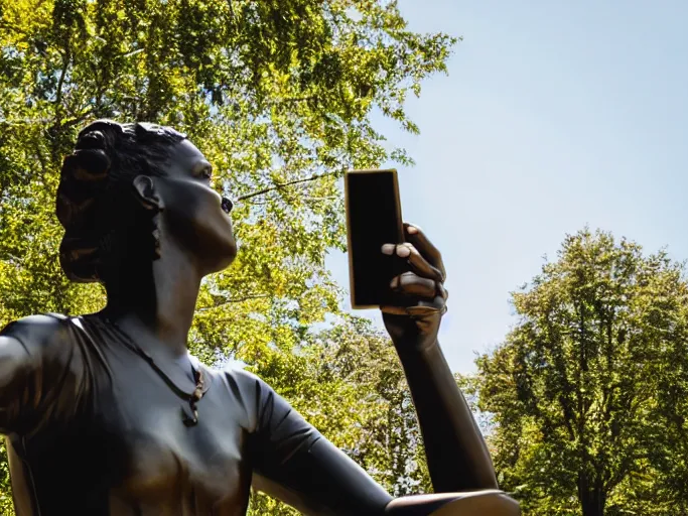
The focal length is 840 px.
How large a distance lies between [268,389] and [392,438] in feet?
100

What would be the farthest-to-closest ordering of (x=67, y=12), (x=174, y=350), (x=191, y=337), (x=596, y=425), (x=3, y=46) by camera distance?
1. (x=596, y=425)
2. (x=191, y=337)
3. (x=3, y=46)
4. (x=67, y=12)
5. (x=174, y=350)

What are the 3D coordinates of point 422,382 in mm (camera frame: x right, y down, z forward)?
(213, 338, 2285)

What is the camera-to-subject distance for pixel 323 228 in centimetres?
1680

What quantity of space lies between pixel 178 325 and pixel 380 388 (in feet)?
102

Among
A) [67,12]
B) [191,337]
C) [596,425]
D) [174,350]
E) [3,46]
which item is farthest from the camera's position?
[596,425]

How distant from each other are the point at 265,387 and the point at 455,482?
0.59 meters

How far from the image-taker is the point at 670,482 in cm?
2904

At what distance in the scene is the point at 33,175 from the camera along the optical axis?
44.7 ft

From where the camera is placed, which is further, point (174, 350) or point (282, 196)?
point (282, 196)

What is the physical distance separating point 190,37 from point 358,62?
333cm

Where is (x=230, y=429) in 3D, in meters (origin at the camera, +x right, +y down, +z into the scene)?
(-0.29, 0.44, 2.13)

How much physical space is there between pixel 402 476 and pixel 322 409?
50.9 ft

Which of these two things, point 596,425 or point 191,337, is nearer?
point 191,337

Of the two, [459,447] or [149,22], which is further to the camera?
[149,22]

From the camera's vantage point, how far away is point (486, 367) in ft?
111

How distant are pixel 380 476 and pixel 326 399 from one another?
533 inches

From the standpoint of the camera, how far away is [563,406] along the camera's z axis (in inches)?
1212

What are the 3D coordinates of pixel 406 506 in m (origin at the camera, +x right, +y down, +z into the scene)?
(0.16, 0.62, 2.11)

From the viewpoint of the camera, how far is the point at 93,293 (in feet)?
46.8

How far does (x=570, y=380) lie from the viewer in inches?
1188

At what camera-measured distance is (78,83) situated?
13.6 m

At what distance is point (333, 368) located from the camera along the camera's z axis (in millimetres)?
33500
